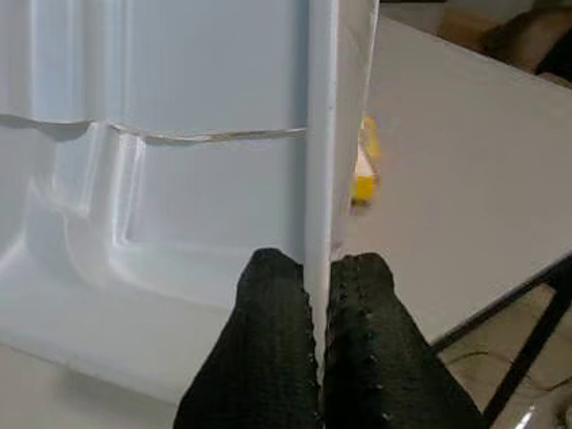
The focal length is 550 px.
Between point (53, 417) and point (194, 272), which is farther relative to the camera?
point (53, 417)

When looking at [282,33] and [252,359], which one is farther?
[282,33]

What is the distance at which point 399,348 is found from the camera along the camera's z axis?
0.226 feet

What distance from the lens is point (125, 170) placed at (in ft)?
0.513

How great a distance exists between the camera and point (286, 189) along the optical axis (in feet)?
0.468

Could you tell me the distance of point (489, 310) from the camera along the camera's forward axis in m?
0.328

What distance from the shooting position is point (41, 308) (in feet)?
0.455

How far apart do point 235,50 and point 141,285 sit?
0.068 metres

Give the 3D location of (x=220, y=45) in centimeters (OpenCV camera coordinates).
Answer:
(-1.7, -4.4, 14.5)

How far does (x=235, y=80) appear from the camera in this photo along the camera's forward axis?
0.145 m

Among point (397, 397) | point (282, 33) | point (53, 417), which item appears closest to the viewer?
point (397, 397)

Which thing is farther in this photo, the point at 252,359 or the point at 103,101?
the point at 103,101

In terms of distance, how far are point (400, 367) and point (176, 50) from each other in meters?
0.113

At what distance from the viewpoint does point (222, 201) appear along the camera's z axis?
14.9 cm

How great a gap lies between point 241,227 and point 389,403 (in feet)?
0.297

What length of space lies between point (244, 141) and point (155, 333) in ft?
0.179

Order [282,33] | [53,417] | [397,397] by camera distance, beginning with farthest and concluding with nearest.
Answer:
1. [53,417]
2. [282,33]
3. [397,397]

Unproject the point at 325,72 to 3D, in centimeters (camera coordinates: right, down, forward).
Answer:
(0.6, -2.2, 8.8)

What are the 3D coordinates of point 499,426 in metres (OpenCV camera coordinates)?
(0.434, 0.431, 1.106)

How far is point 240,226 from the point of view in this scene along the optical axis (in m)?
0.147

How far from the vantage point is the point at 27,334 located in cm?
13.2

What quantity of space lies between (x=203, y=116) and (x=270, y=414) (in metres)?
0.104

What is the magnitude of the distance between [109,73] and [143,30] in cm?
1.5
